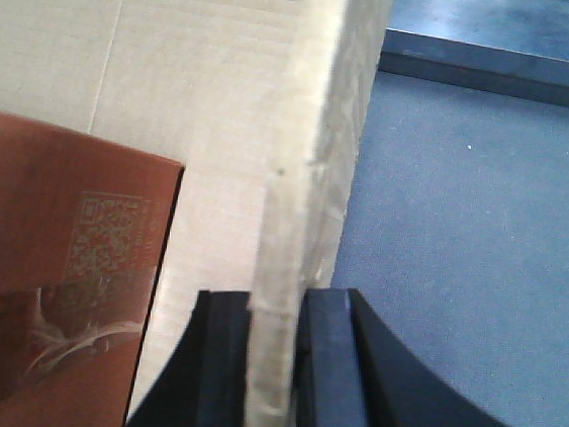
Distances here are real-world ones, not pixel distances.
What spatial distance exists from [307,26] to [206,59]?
0.679 ft

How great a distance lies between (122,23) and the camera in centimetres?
28.5

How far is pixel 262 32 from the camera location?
27.4cm

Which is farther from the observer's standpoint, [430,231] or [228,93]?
[430,231]

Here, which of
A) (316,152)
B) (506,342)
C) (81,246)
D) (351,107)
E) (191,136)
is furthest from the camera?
(506,342)

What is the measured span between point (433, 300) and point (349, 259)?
0.102 meters

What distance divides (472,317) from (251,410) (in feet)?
1.671

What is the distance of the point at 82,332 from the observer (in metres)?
0.207

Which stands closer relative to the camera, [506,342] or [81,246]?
[81,246]

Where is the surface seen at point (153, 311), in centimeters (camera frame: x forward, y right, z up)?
(26.9, -7.0, -5.2)

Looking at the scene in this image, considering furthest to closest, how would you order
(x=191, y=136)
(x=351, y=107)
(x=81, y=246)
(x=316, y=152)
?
(x=191, y=136)
(x=81, y=246)
(x=351, y=107)
(x=316, y=152)

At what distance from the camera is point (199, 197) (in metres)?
0.271

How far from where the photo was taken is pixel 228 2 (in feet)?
0.904

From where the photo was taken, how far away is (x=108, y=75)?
11.19 inches

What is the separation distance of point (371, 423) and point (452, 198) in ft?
1.865

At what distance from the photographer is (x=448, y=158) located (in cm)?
63.9

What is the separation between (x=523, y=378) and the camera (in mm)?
509

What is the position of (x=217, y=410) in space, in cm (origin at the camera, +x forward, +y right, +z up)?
(7.9, -1.0, -3.0)

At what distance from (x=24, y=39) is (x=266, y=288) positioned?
0.284 m

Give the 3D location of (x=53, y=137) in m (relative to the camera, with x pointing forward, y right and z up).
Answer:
(0.159, -0.074, 0.024)

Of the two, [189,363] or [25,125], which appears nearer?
[189,363]

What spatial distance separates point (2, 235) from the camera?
15.0cm

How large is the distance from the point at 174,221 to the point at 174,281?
0.106ft
